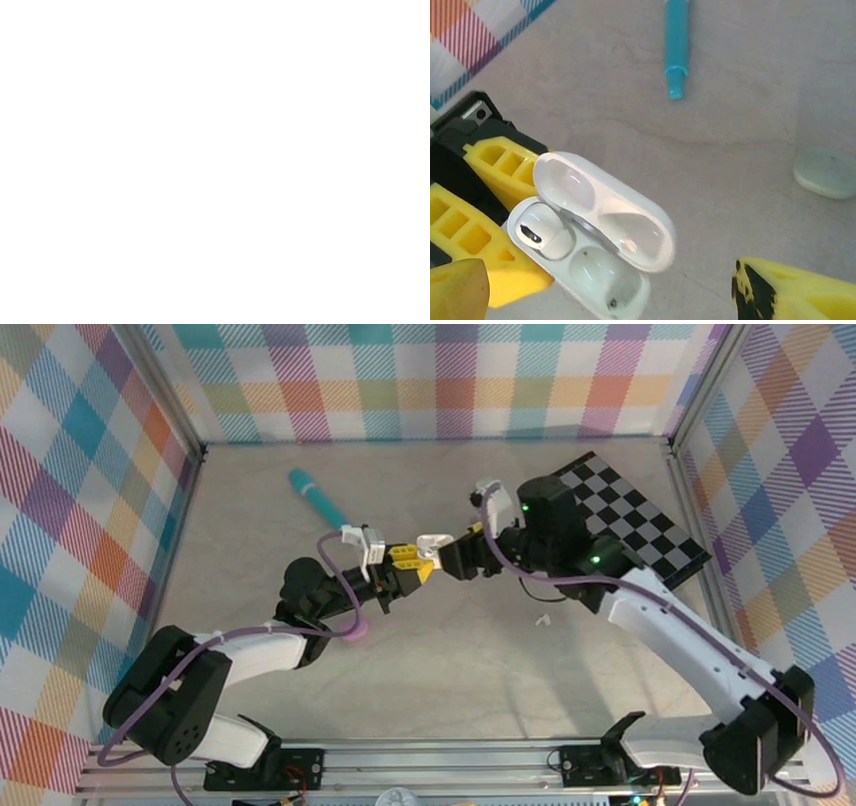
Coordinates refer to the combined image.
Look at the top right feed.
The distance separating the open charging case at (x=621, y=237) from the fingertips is 2.5 centimeters.
